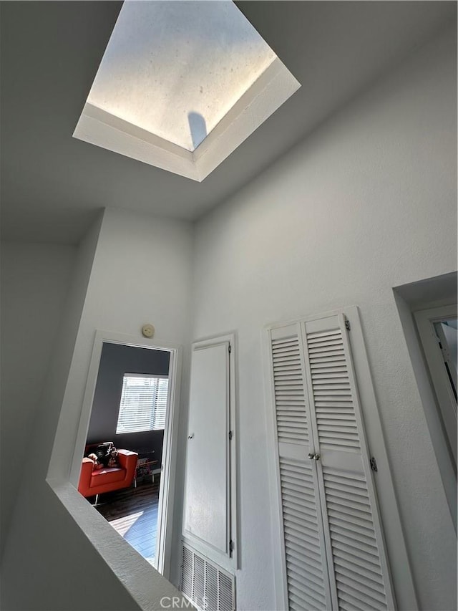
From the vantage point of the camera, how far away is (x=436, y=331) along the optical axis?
139 cm

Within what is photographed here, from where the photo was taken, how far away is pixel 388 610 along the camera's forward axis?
3.50ft

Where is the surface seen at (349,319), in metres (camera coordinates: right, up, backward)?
(0.69, -0.08, -1.46)

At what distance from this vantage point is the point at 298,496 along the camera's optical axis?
1457 mm

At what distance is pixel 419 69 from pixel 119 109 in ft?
6.46

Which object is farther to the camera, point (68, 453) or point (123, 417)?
point (123, 417)

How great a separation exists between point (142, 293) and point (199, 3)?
2060 mm

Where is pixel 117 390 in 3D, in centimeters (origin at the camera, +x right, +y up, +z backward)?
(-209, -157, -475)

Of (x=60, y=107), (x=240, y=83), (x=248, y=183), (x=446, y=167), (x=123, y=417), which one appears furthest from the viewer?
(x=123, y=417)

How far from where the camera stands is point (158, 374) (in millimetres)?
5363

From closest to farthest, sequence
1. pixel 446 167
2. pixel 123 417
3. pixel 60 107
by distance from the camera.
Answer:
1. pixel 446 167
2. pixel 60 107
3. pixel 123 417

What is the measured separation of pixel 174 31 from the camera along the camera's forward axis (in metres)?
1.61

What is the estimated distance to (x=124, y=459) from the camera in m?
3.96

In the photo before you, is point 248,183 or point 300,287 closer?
point 300,287

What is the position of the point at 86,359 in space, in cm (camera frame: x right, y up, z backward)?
(-116, -44, -208)

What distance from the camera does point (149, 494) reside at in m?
3.95

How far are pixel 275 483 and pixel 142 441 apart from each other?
4107mm

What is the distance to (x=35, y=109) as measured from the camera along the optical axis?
1580 mm

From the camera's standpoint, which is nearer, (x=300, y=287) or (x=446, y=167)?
(x=446, y=167)

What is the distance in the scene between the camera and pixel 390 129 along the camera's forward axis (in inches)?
59.9

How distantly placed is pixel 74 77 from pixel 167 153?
82 centimetres

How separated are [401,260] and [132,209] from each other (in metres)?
2.45

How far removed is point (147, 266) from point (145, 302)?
0.39 m
